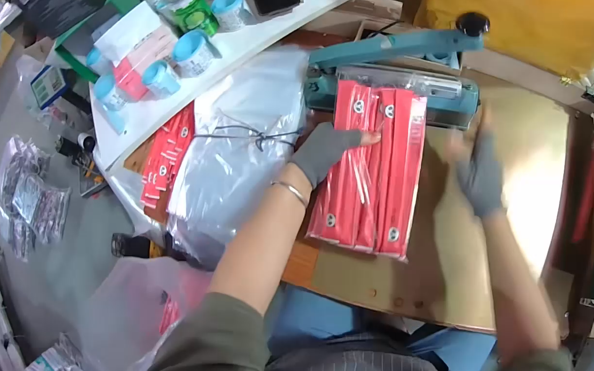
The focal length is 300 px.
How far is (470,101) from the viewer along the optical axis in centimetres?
41.5

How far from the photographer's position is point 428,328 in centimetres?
51.1

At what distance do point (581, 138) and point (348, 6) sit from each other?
57.4 cm

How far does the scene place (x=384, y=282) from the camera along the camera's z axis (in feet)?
1.515

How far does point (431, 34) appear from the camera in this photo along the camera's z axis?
32.5 centimetres

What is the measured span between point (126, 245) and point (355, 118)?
2.504 feet

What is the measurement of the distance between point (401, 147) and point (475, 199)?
0.407ft

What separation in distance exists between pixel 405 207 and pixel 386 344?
265 millimetres

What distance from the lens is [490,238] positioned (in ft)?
1.028

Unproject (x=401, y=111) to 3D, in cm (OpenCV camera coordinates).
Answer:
(14.3, -10.2, 38.5)

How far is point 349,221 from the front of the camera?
0.418 meters

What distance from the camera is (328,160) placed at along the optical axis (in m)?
0.410

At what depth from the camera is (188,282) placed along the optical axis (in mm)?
550

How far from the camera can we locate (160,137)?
54.5 cm

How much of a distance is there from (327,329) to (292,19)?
0.565m

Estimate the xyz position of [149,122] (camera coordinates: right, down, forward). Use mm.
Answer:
(-276, -107, 492)

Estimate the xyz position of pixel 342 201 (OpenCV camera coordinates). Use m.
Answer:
(0.064, 0.024, 0.420)
